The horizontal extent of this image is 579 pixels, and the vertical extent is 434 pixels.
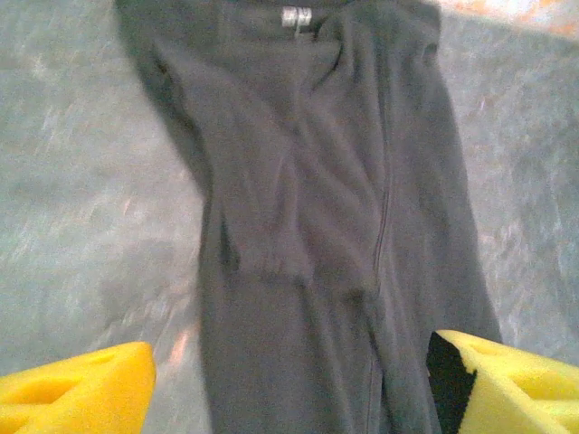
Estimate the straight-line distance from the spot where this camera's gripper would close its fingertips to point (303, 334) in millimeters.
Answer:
166

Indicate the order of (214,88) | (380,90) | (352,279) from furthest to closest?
(380,90) → (352,279) → (214,88)

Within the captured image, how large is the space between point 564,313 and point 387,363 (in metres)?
0.216

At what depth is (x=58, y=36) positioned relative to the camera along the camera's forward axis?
215 mm

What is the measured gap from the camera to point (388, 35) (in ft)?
1.007

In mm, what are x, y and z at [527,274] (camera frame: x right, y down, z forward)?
(234, 54, 339)

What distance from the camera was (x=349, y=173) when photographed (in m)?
0.279

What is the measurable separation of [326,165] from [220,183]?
0.083m

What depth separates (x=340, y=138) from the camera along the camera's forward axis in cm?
27.9

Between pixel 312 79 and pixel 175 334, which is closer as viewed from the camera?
pixel 175 334

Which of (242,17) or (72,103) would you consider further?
(242,17)

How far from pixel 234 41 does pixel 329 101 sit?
3.29 inches

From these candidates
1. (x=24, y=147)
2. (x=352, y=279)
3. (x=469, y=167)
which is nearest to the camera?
(x=24, y=147)

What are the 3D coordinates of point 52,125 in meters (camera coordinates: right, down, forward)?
(-0.138, -0.055, 0.210)

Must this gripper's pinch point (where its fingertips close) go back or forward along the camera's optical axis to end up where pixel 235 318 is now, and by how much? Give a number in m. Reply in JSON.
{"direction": "forward", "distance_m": 0.143}

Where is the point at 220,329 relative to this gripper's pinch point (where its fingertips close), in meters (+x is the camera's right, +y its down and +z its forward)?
(-0.044, 0.038, 0.139)

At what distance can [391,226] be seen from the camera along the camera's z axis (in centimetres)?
28.8

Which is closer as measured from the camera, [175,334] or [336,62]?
[175,334]

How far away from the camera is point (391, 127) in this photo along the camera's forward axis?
29.8cm

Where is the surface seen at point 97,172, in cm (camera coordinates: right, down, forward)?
(-11.5, -2.8, 21.6)

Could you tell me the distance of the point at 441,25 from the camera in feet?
1.080

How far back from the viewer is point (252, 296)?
242 millimetres

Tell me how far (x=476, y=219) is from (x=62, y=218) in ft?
1.067

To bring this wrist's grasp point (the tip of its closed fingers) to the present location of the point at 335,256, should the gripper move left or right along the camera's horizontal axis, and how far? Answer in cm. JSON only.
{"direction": "right", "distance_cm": 3.6}

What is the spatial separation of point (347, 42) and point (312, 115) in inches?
2.96

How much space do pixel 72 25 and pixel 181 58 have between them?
66 mm

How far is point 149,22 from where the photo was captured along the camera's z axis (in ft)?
0.772
